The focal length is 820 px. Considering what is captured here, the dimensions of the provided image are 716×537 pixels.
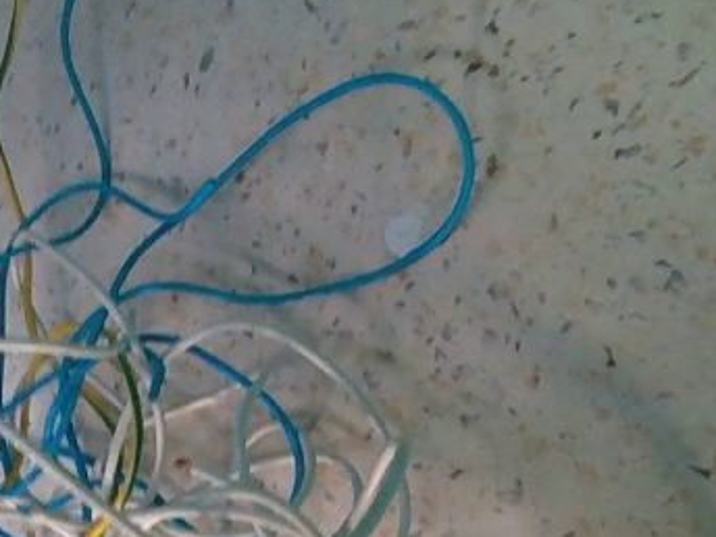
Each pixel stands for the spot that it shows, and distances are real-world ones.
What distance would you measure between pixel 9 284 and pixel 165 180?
0.182 feet

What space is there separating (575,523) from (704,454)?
22 millimetres

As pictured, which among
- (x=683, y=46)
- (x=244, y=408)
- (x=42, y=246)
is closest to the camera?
(x=683, y=46)

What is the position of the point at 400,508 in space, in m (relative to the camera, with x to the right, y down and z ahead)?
(0.007, 0.042, 0.140)

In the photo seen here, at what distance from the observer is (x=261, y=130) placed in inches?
6.84

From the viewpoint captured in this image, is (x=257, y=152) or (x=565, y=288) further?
(x=257, y=152)

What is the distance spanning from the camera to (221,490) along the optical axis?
13.9 centimetres

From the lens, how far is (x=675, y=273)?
0.440 ft

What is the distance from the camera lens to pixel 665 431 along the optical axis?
0.429 feet

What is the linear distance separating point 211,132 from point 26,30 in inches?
2.87

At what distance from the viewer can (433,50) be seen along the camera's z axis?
159 mm

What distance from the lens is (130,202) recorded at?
0.607 ft

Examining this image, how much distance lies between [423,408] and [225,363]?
44 millimetres

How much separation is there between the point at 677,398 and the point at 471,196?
0.158ft

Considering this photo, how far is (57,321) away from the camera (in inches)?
7.59

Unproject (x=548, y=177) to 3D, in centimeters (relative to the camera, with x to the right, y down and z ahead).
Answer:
(3.2, -1.5, 14.5)

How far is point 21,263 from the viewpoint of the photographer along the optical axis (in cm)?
20.1

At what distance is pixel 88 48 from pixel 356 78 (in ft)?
0.25

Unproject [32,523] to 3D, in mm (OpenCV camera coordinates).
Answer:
(-77, 60, 181)

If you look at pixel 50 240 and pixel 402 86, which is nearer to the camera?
pixel 402 86

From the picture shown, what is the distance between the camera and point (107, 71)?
19.7cm

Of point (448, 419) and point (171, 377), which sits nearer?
point (448, 419)

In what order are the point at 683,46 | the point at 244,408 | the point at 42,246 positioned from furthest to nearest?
the point at 42,246 → the point at 244,408 → the point at 683,46
